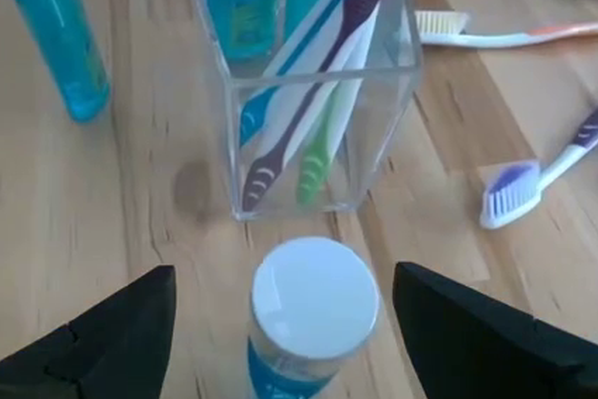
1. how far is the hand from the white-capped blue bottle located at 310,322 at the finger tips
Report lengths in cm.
Estimated at 3.4 cm.
